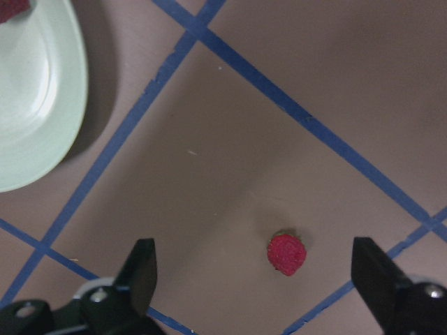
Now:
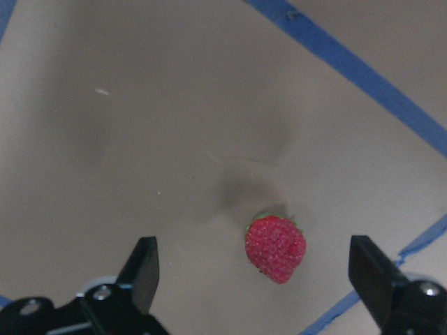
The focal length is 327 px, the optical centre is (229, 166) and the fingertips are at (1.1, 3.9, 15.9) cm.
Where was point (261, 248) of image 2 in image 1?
[278, 253]
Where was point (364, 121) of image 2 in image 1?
[348, 180]
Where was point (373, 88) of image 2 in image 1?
[355, 161]
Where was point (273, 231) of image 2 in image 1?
[286, 243]
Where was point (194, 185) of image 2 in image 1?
[238, 211]
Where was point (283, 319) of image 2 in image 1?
[288, 306]
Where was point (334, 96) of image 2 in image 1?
[331, 164]
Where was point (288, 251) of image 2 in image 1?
[294, 257]
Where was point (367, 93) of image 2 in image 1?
[351, 164]
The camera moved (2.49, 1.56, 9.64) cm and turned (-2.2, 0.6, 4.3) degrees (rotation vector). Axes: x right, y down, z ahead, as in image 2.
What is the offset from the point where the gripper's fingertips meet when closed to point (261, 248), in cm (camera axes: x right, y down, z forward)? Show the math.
Same point in image 1: (278, 253)
Lens distortion: small
Without the rotation = (278, 253) rotated by (2.2, -0.6, -4.3) degrees = (280, 236)
Shift in x = 280 - 261 = 19 px
Pixels from centre = 280 - 229 = 51 px
Depth = (focal length · move right - pixels from centre · move ahead) / shift = (327 · 2.49 - 51 · 9.64) / 19 = (814.23 - 491.64) / 19 = 322.59 / 19 = 17.0 cm
Right of the camera = (x - centre x) · depth / focal length = (261 - 229) · 17.0 / 327 = 1.7 cm
Down from the camera = (y - centre y) · depth / focal length = (248 - 166) · 17.0 / 327 = 4.3 cm
Offset = (right, down, depth) - fingertips = (1.7, 4.3, 17.0) - (1.1, 3.9, 15.9) = (0.6, 0.4, 1.1) cm
Between the fingers? maybe
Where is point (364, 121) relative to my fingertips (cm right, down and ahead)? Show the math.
Same point in image 1: (348, 180)
Lens distortion: small
Without the rotation = (348, 180) rotated by (2.2, -0.6, -4.3) degrees = (344, 159)
Shift in y = 159 - 121 = 38 px
Pixels from centre = 159 - 166 = -7 px
Depth = (focal length · move down - pixels from centre · move ahead) / shift = (327 · 1.56 - (-7) · 9.64) / 38 = (510.12 - (-67.48)) / 38 = 577.6 / 38 = 15.2 cm
Right of the camera = (x - centre x) · depth / focal length = (364 - 229) · 15.2 / 327 = 6.3 cm
Down from the camera = (y - centre y) · depth / focal length = (121 - 166) · 15.2 / 327 = -2.1 cm
Offset = (right, down, depth) - fingertips = (6.3, -2.1, 15.2) - (1.1, 3.9, 15.9) = (5.2, -6.0, -0.7) cm
Between the fingers? no
